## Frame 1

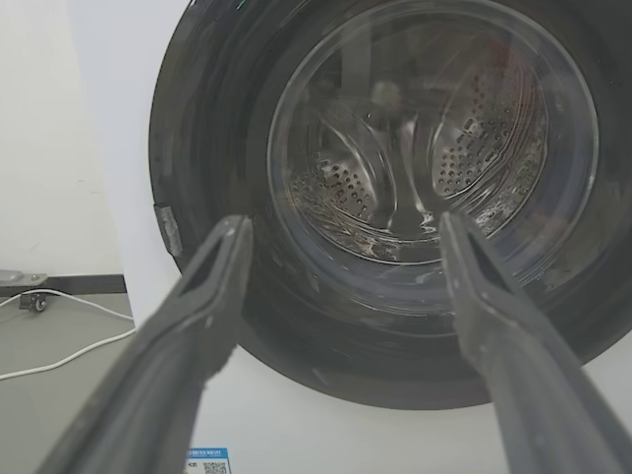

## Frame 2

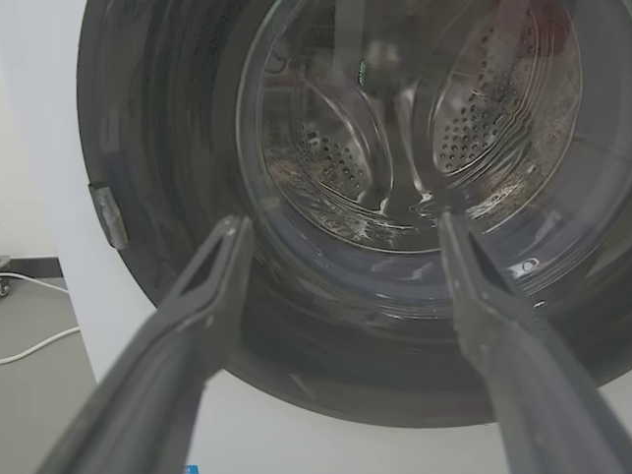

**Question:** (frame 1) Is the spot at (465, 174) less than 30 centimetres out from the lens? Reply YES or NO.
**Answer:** NO.

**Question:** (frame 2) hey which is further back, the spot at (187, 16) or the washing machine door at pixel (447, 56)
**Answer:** The washing machine door at pixel (447, 56).

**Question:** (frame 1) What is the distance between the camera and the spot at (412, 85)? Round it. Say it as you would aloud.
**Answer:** Forty-four centimetres.

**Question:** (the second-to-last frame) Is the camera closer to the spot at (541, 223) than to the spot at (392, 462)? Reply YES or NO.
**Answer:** YES.

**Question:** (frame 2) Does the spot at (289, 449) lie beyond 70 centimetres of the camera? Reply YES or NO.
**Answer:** NO.

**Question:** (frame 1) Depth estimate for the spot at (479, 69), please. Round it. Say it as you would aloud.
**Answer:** Forty-three centimetres.

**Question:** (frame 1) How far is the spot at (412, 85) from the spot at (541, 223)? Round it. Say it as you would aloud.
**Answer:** Twenty centimetres.

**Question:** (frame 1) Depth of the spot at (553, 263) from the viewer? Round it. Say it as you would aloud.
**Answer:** Forty-seven centimetres.

